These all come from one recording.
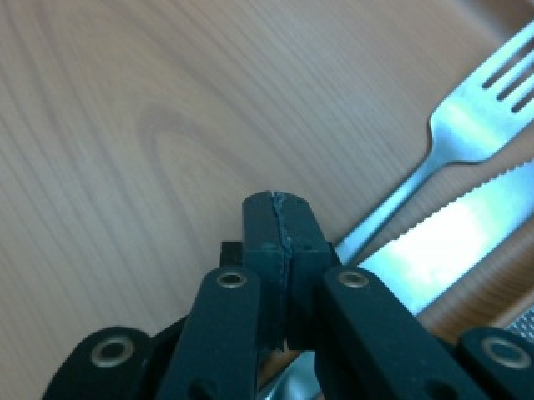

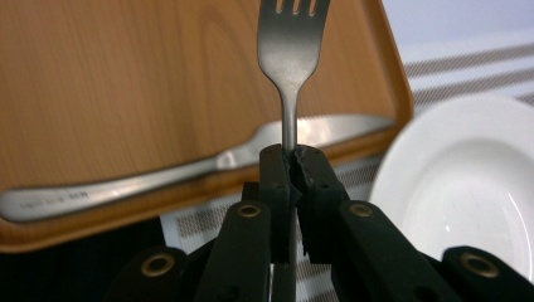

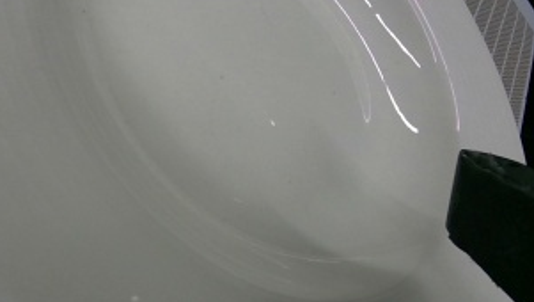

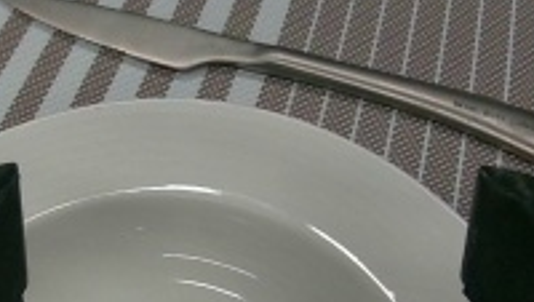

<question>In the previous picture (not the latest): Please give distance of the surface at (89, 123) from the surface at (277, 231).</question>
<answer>They're about 2.3 inches apart.</answer>
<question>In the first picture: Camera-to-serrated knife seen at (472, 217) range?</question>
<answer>The serrated knife seen at (472, 217) sits about 4.4 inches away.</answer>
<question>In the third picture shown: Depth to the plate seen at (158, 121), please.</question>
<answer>The camera is 4.2 inches from the plate seen at (158, 121).</answer>
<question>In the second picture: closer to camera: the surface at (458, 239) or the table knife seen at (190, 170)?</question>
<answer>The closer one is the table knife seen at (190, 170).</answer>
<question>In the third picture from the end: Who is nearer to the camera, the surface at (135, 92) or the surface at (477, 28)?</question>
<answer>The surface at (135, 92) is nearer the lens.</answer>
